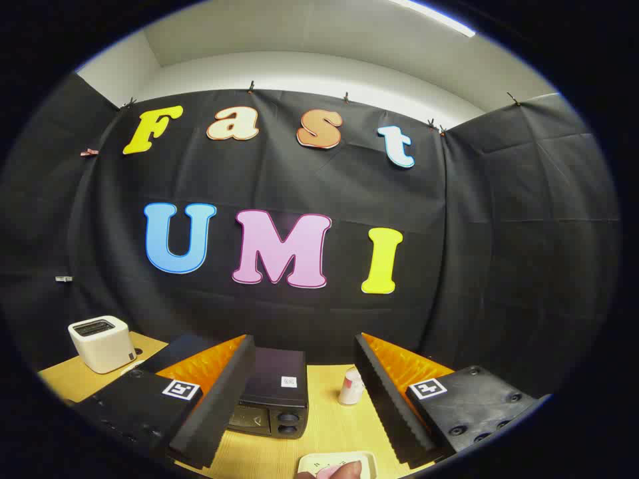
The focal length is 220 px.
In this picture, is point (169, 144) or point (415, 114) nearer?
point (169, 144)

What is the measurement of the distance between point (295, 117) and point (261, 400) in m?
1.149

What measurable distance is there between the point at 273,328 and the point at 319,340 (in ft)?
0.648

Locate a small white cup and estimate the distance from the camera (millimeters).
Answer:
(351, 386), 417 millimeters

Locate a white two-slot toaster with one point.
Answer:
(102, 343)

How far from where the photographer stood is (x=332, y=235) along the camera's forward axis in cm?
85.6

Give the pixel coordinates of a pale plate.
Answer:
[328,460]

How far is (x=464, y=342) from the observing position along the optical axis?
74.5cm

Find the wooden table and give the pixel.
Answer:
(331, 426)

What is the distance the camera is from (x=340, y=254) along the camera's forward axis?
85.6 cm

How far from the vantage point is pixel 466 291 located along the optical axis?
0.823 metres

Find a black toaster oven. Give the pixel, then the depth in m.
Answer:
[273,393], 0.287 m

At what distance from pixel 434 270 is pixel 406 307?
0.801ft

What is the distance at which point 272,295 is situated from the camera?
794mm

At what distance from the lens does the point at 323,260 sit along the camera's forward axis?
84.1 centimetres

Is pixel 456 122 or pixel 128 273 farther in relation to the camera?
pixel 456 122

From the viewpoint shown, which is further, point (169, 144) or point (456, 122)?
point (456, 122)

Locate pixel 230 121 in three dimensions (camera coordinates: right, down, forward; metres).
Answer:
(-0.400, -0.641, 0.815)

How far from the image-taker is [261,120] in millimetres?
837

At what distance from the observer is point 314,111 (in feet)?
2.943

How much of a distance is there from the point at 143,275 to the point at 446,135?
1827 mm

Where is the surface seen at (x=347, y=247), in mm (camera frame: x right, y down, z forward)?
(113, 34, 864)
